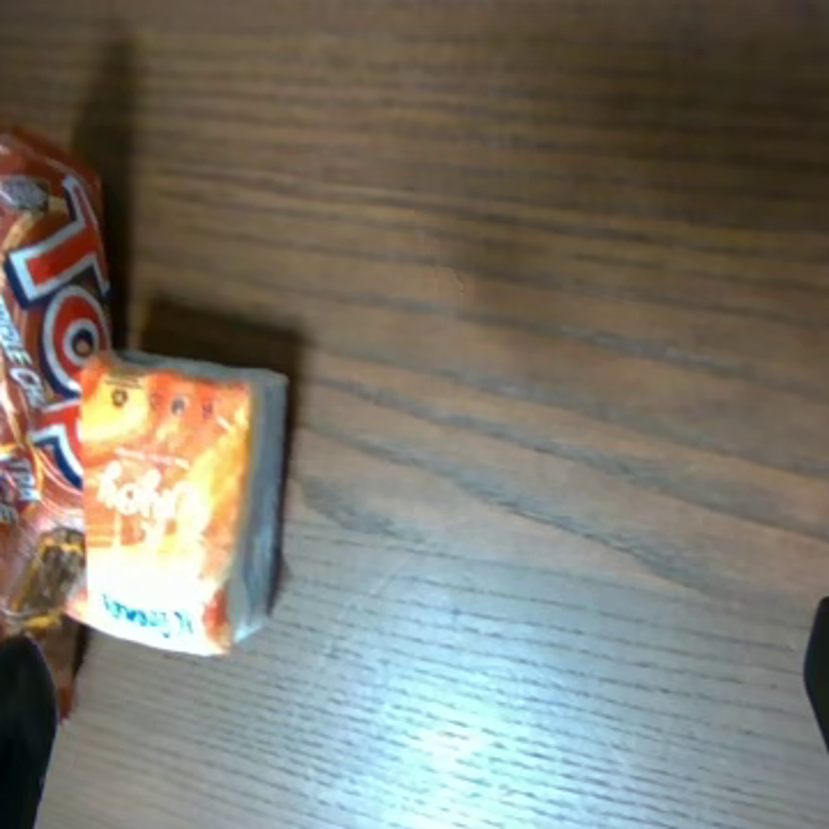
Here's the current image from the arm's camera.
The packet at pixel (180, 415) lies to the gripper's left.
For the fingertips to be even with the packet at pixel (180, 415), the arm must advance 3.8 inches.
